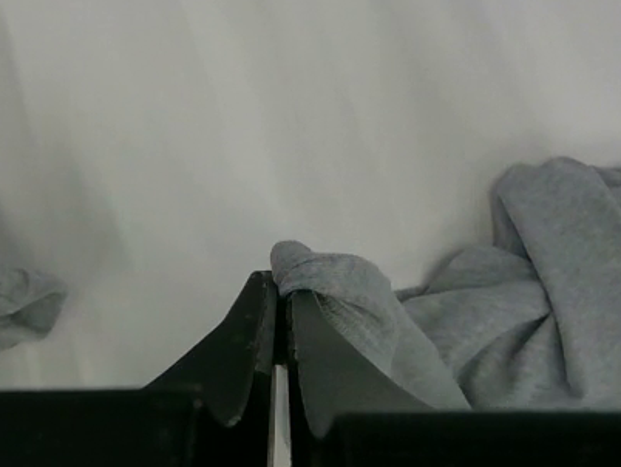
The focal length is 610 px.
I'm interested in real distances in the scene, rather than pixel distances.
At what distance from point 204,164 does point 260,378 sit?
0.965 ft

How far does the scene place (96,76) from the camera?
363 millimetres

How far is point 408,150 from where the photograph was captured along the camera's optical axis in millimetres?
401

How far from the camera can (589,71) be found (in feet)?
1.480

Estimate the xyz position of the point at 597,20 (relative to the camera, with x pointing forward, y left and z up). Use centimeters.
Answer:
(46.5, -21.9, 16.3)

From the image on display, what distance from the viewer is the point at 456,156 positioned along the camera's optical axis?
1.339 ft

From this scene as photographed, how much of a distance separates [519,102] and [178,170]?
0.800 feet

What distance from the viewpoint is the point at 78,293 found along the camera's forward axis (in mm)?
334

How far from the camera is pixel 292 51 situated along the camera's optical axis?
0.398 metres

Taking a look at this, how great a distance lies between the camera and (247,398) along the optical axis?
76 mm

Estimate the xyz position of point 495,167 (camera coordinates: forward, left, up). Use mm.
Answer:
(413, -124, 45)

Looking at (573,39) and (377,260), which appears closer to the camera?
(377,260)

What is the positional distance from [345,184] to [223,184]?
7.7 centimetres

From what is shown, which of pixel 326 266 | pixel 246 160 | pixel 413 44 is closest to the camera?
pixel 326 266

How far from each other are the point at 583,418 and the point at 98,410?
27 mm

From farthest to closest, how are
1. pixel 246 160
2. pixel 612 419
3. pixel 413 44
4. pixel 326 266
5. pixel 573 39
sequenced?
pixel 573 39 > pixel 413 44 > pixel 246 160 > pixel 326 266 > pixel 612 419

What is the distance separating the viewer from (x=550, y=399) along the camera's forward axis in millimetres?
337

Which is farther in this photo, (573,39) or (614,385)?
(573,39)

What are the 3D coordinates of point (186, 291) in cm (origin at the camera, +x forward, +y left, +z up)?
(34.7, 7.2, -3.3)

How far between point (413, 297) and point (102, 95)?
8.82 inches

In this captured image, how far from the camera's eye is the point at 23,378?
1.041 ft

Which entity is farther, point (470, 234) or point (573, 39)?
point (573, 39)

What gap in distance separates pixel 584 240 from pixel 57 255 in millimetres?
313
